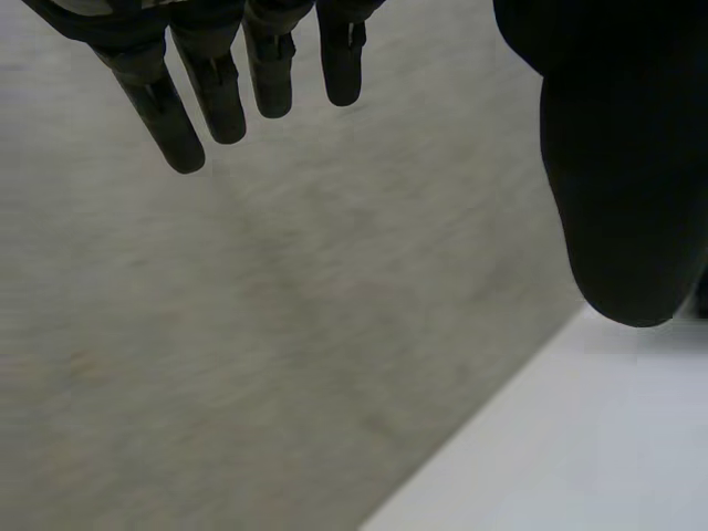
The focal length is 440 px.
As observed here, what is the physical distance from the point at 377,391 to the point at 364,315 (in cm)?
12.0

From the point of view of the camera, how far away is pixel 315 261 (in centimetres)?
68.7

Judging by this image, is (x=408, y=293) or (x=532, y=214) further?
(x=532, y=214)

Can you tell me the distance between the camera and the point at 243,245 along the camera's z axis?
2.121 feet

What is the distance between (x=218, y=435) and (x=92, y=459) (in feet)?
0.485

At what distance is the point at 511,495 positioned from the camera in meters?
0.513

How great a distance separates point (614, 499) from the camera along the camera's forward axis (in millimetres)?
426

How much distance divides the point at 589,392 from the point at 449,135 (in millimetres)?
518

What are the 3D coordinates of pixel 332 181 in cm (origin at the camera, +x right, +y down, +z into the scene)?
(-3.8, -14.6, 72.6)

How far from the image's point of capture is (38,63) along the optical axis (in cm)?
58.1

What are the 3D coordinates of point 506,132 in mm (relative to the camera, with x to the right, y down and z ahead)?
(318, -289, 912)

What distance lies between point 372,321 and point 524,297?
336mm

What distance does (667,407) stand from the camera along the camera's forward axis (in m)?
0.500

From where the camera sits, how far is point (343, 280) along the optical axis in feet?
2.294

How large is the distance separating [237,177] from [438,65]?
488 mm

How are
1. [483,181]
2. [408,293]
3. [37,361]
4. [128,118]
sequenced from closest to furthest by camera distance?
[37,361] < [128,118] < [408,293] < [483,181]

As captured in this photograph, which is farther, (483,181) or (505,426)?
(483,181)

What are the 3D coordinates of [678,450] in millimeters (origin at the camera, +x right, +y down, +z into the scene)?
(328, 185, 437)

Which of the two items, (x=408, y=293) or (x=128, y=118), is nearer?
(x=128, y=118)

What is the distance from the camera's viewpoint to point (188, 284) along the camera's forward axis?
23.79 inches

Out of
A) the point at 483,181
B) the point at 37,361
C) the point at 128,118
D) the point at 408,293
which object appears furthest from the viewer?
the point at 483,181

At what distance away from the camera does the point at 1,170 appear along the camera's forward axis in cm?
54.1

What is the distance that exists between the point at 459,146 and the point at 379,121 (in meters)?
0.175
